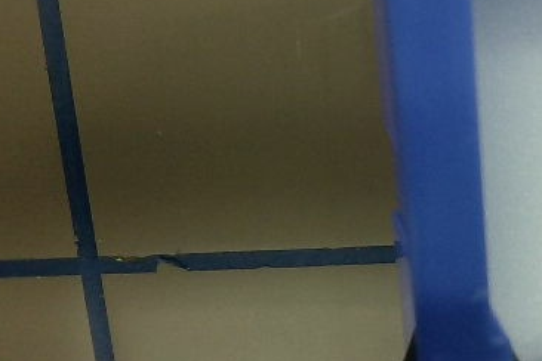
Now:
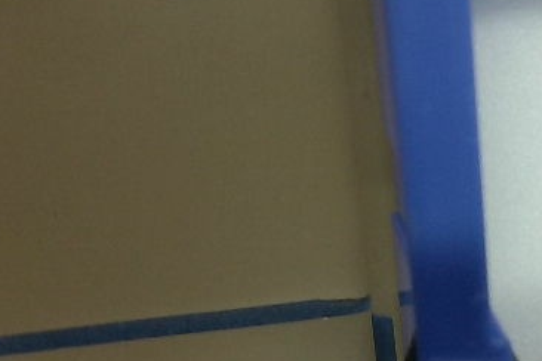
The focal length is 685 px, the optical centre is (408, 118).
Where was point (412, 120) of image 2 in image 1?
moved
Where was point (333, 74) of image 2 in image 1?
out of view
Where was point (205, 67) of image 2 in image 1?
out of view
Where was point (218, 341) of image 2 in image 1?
out of view
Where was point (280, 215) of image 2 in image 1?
out of view
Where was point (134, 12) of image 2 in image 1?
out of view
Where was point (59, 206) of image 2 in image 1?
out of view
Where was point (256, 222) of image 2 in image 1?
out of view
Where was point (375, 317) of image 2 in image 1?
out of view
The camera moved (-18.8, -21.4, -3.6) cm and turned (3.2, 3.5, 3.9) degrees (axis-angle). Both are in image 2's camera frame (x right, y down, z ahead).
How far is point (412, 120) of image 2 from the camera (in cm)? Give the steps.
Match in image 1: it moved, so can't triangulate
Depth by eye ≈ 9.0 cm
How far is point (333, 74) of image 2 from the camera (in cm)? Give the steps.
Match in image 1: out of view, so can't triangulate
Depth by eye ≈ 30.8 cm
